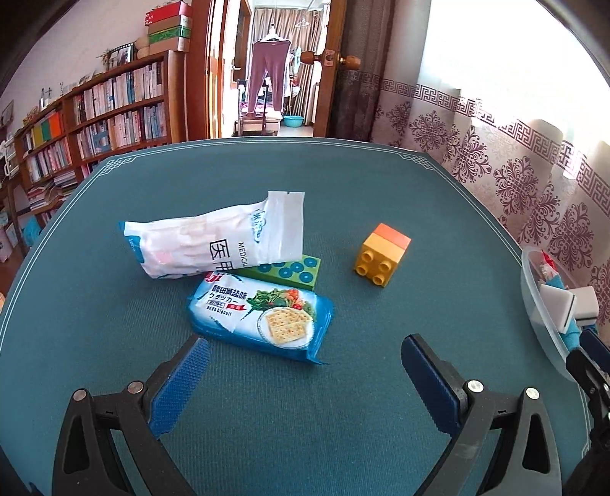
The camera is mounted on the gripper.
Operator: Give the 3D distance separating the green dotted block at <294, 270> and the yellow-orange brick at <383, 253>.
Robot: 6.9cm.
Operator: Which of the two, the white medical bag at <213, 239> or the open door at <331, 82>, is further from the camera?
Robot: The open door.
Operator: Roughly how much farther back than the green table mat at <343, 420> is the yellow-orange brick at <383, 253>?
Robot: 6.4cm.
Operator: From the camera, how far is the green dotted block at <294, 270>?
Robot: 17.3cm.
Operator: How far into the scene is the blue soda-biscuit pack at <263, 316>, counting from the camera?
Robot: 13.5cm.
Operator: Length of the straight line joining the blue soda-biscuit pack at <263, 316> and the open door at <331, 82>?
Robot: 68.6cm.
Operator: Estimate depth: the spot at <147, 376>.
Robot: 11.1cm.
